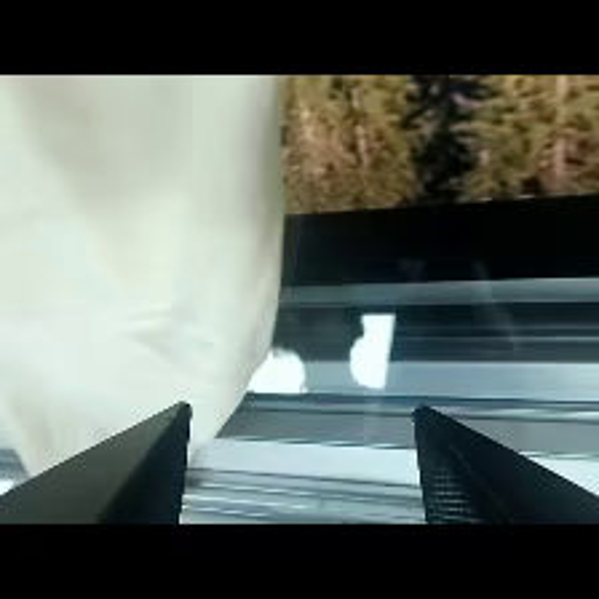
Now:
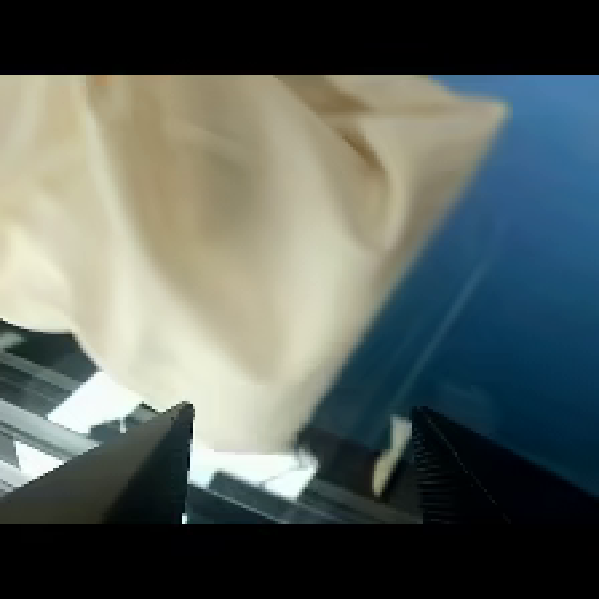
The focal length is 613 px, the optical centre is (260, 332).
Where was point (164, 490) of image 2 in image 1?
on the gripper
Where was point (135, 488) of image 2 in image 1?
on the gripper
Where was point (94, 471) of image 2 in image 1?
on the gripper
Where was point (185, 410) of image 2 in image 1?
on the gripper
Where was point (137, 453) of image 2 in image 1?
on the gripper
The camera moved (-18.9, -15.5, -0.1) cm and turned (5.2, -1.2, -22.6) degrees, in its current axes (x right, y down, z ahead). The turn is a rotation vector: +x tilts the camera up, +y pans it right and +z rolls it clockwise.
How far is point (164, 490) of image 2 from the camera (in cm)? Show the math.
Same point in image 1: it moves with the camera, so can't triangulate
Depth ≈ 14.6 cm
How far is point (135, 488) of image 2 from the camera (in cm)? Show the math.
Same point in image 1: it moves with the camera, so can't triangulate
Depth ≈ 12.6 cm
